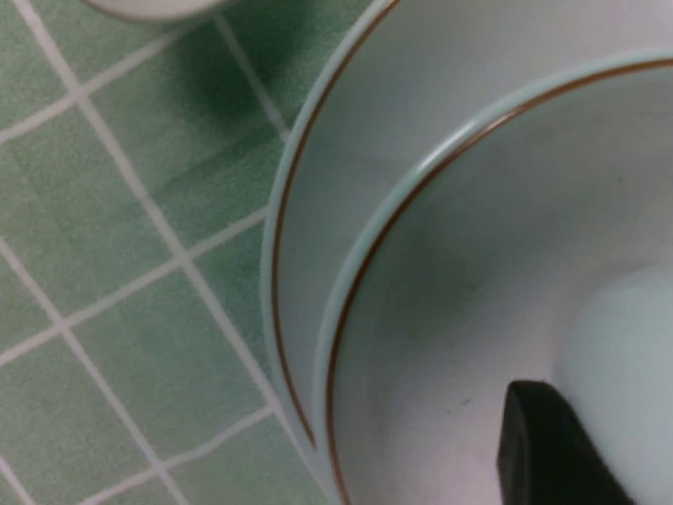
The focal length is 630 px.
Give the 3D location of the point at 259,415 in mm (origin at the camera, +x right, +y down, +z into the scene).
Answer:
(-21, 45, 173)

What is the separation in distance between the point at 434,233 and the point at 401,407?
4.4cm

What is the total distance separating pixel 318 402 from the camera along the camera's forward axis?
16.0 centimetres

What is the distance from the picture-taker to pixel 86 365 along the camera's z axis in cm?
17.2

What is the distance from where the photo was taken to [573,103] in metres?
0.14

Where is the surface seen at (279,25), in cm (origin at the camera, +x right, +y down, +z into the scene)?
(-1.4, -5.4, 15.3)

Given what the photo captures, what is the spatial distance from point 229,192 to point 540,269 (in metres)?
0.08

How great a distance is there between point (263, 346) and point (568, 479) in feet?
0.33

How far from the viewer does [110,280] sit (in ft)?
0.55

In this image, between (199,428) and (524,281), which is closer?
(524,281)

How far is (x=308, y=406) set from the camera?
16.3cm

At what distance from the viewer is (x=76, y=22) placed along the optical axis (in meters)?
0.15

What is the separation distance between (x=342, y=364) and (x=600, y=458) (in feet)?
0.26

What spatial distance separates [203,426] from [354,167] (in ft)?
0.27

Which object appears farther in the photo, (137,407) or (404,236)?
(137,407)

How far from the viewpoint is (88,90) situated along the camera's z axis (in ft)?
0.52

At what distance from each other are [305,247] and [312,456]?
0.06 metres

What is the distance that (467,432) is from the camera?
0.16 metres

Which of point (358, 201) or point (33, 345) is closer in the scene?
point (358, 201)

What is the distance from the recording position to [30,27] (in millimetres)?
155

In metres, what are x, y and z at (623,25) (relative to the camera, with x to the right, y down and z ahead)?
(0.064, -0.050, 0.142)
